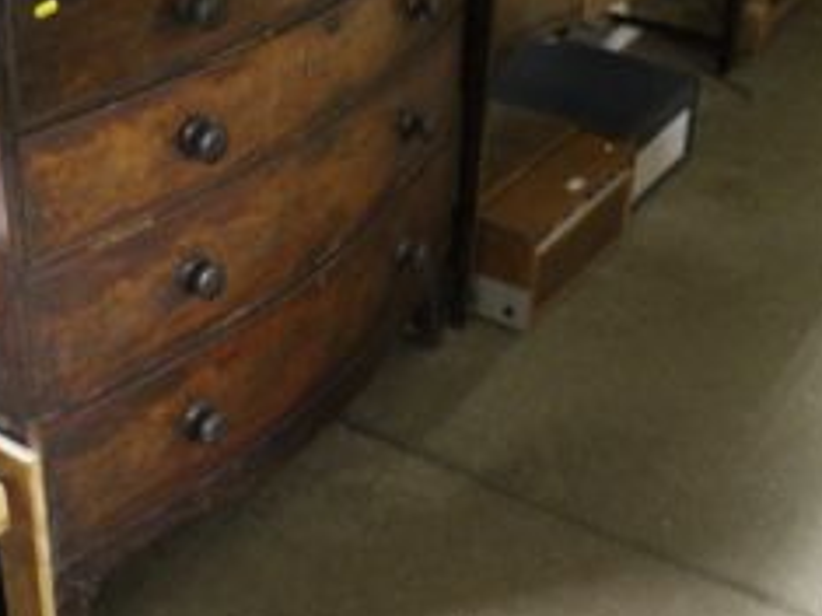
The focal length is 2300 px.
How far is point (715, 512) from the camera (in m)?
3.456
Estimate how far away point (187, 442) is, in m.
3.122
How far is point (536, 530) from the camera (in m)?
3.428
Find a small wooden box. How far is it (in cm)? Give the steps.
Pixel: (550, 225)
Endpoints: (480, 313), (613, 141)
Size in pixels = √((613 − 480)² + (313 − 141)²) = 217 px
Actual size ≈ 37.2 cm
Distance from the camera = focal length × actual size ÷ size in pixels = 2300 × 37.2 ÷ 217 = 394.3 cm
